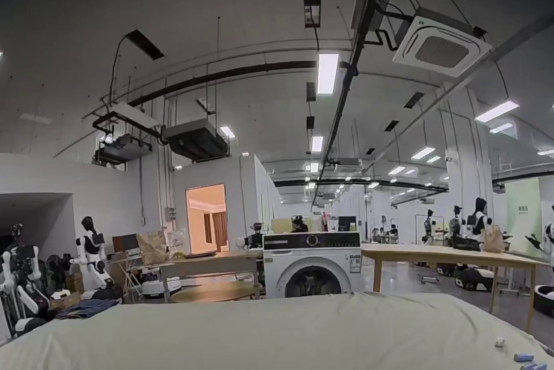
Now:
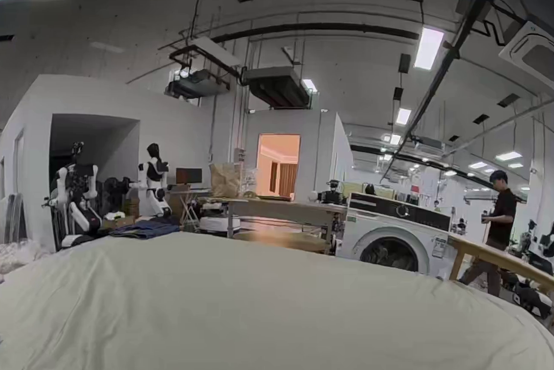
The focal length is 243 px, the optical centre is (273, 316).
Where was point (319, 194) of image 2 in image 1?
[246, 239]
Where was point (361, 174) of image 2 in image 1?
[290, 207]
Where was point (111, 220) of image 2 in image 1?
[57, 299]
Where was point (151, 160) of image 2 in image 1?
[87, 234]
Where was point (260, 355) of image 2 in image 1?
out of view
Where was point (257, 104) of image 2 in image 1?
[180, 161]
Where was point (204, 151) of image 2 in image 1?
[137, 216]
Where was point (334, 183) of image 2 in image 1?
[257, 225]
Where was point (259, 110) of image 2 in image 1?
[183, 166]
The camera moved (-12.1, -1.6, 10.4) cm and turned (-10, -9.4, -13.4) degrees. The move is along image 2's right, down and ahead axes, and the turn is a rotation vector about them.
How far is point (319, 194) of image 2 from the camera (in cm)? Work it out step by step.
Match in image 1: (246, 239)
Lens distortion: too large to triangulate
Estimated depth ≈ 251.7 cm
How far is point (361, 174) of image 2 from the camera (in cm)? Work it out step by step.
Match in image 1: (290, 207)
Lens distortion: too large to triangulate
Estimated depth ≈ 660.8 cm
